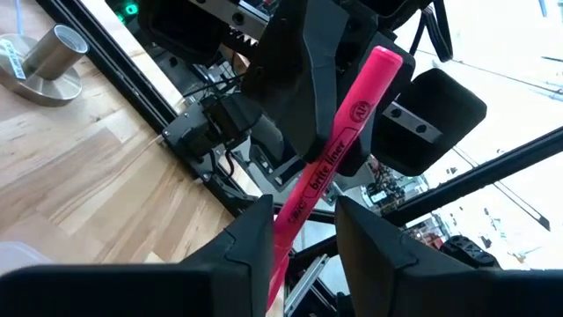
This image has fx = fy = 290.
- State the distance between the gripper fingertips and the pink highlighter at 383,62. Use cm.
- 5.8 cm
